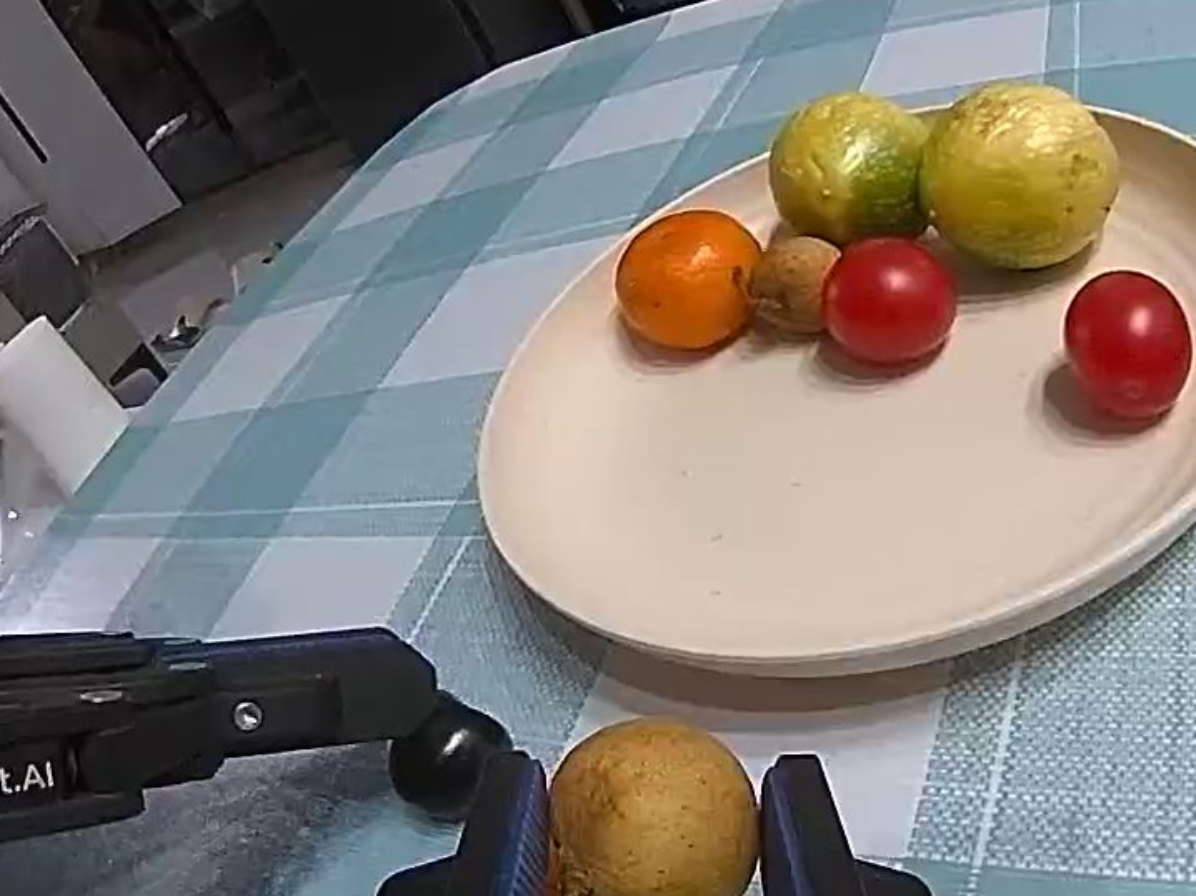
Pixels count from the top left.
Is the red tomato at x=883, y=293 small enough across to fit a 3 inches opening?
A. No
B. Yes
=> B
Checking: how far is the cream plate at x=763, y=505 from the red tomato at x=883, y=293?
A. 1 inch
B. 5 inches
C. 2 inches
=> C
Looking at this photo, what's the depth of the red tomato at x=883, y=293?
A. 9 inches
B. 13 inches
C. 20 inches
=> A
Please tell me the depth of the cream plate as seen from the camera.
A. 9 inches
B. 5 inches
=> A
